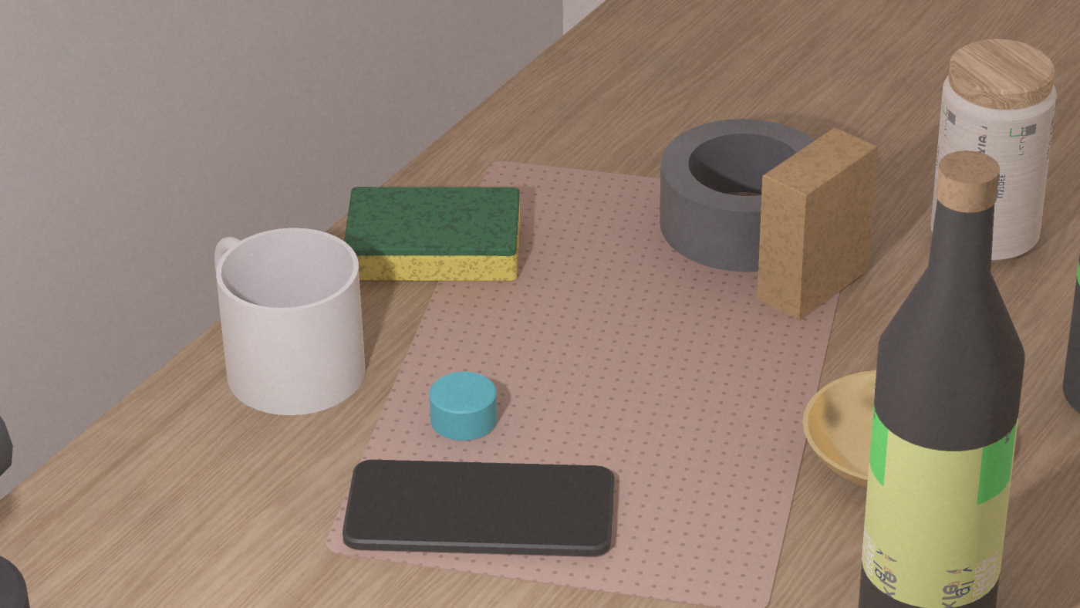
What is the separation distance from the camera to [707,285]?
5.756 ft

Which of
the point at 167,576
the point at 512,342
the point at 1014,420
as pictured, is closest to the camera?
the point at 1014,420

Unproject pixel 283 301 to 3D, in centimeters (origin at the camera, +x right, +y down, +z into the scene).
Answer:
(-16.4, -0.2, 170.4)

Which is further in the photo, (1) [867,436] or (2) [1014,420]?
(1) [867,436]

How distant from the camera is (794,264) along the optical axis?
1699mm

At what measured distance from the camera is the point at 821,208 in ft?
5.524

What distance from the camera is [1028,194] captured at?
174.1 cm

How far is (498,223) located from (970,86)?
321mm

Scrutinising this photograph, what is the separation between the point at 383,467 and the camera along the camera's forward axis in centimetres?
159.5

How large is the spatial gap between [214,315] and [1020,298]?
0.702m

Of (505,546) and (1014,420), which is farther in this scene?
(505,546)

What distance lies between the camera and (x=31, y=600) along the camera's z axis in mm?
1520

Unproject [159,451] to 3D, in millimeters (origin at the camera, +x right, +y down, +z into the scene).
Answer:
(-232, 90, 1625)

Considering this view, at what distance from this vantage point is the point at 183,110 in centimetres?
201.9

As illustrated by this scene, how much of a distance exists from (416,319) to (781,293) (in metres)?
0.237

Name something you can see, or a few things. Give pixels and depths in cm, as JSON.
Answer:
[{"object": "box", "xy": [816, 223], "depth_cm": 168.7}, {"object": "sponge", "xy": [434, 233], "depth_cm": 175.9}]

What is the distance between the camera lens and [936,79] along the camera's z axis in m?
1.960
